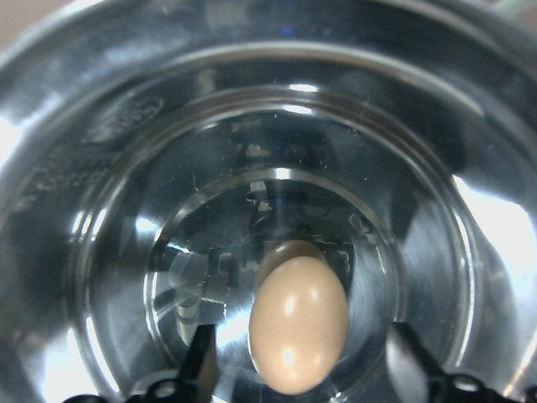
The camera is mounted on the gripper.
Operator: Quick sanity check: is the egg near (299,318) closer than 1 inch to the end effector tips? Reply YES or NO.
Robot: YES
